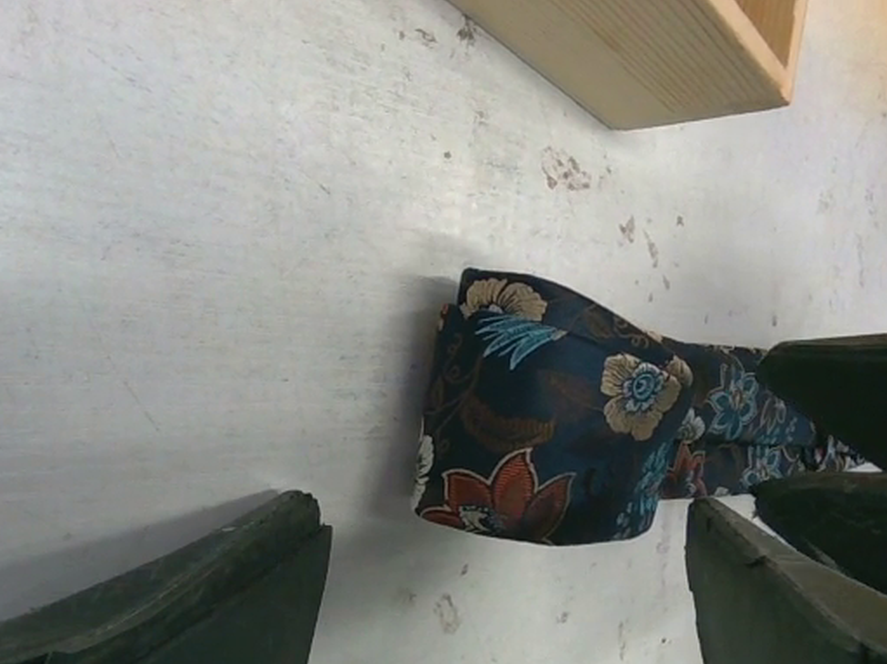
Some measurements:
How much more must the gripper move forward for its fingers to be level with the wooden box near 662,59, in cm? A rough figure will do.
About 10 centimetres, forward only.
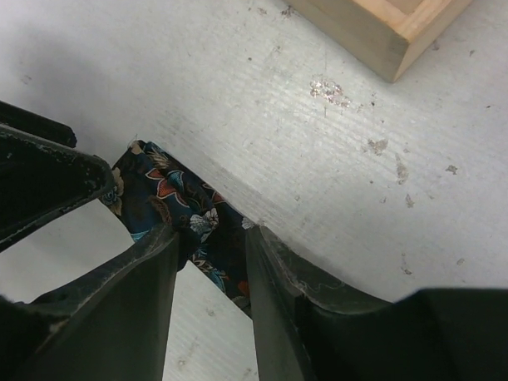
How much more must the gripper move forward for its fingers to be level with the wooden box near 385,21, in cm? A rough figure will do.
About 4 centimetres, forward only.
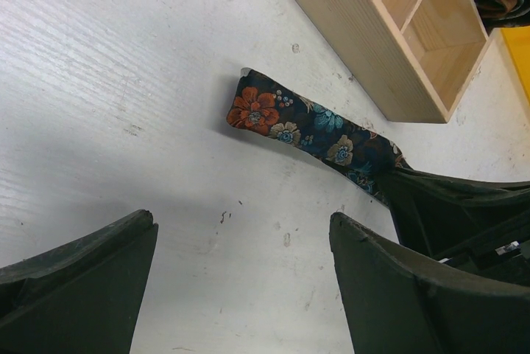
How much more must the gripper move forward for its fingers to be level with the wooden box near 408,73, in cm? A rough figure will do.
About 12 centimetres, forward only.
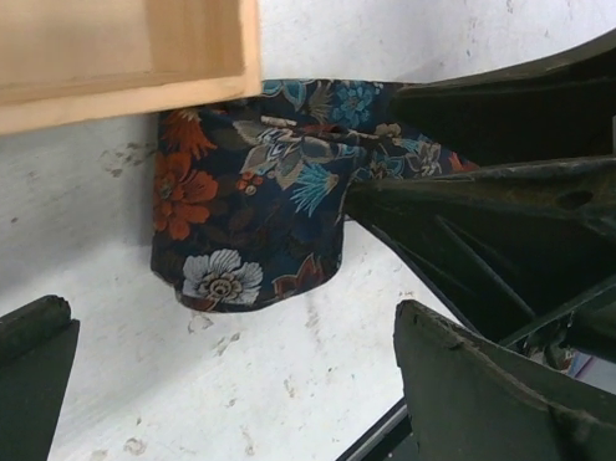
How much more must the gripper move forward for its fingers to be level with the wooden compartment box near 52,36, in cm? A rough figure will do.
About 7 centimetres, forward only.
